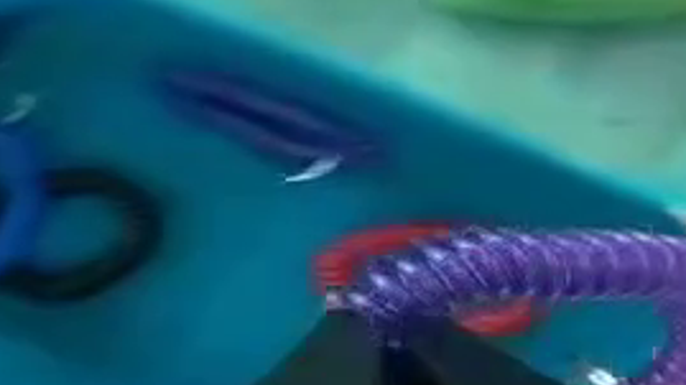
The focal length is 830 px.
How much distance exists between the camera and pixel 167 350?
235 mm

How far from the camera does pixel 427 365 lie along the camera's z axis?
0.296 ft

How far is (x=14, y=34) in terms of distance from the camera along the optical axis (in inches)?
8.98

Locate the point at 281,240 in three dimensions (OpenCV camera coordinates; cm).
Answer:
(-1.8, 1.4, 23.3)

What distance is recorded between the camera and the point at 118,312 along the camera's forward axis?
23.5 centimetres

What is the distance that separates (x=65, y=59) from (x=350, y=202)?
0.091m

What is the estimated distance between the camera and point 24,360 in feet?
0.759

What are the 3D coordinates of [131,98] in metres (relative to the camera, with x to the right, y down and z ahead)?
(-0.060, -0.027, 0.233)

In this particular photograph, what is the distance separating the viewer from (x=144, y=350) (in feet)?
0.770

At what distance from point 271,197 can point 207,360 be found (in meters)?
0.051

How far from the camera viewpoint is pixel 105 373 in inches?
9.23

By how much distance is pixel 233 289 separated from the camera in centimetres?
23.4

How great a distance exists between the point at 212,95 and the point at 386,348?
0.462 ft

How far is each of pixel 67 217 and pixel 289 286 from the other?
0.069 m

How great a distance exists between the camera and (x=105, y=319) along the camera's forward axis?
23.5 centimetres

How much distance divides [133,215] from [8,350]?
0.176 ft

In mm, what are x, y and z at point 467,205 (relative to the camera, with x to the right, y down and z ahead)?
(33, 4, 226)
